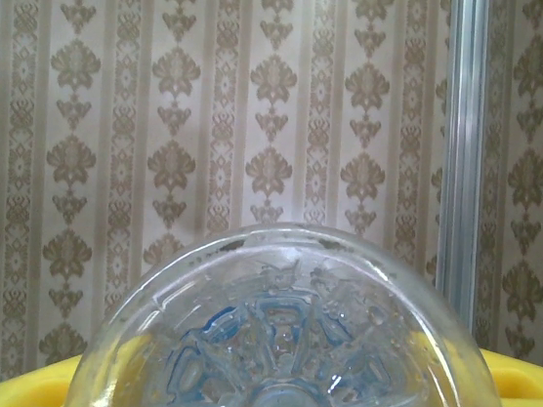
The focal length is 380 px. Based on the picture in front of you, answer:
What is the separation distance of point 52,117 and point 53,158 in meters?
0.06

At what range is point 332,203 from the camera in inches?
22.41

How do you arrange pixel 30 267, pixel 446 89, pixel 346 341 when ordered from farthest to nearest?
pixel 446 89 → pixel 30 267 → pixel 346 341

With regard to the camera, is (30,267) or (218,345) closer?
(218,345)

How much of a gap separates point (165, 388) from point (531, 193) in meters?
0.50

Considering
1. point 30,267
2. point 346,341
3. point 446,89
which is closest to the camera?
point 346,341

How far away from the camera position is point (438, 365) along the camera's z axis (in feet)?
0.22

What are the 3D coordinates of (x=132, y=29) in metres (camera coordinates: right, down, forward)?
(-0.199, -0.249, 0.548)

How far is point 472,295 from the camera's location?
1.770ft

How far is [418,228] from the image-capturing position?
578 mm

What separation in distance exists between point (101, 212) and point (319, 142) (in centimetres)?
33.3

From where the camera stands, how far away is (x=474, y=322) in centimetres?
53.6

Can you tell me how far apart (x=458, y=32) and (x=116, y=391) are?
0.65 m

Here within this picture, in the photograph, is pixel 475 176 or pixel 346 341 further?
pixel 475 176

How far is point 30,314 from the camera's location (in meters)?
0.54

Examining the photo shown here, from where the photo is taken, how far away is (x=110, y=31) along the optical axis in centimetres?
54.6

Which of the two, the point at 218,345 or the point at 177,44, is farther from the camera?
the point at 177,44

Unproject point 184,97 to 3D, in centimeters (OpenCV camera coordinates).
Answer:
(-12.6, -15.4, 55.4)

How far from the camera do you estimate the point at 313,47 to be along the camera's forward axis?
56.7 cm

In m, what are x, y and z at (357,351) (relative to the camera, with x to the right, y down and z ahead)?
(0.017, 0.029, 0.074)

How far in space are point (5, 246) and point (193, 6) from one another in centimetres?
43.6

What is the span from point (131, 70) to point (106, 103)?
0.194 ft

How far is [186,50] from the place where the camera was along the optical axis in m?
0.55
